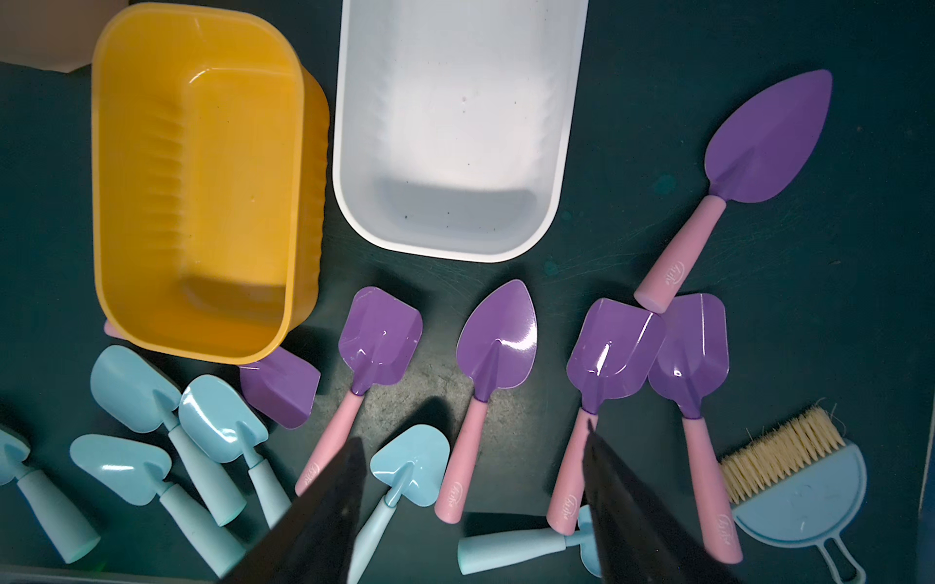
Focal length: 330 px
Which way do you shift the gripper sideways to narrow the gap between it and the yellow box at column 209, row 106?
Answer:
Left.
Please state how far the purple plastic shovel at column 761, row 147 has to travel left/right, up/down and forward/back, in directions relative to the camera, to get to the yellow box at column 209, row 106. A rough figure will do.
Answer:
Left 0.48 meters, up 0.05 meters, forward 0.03 meters.
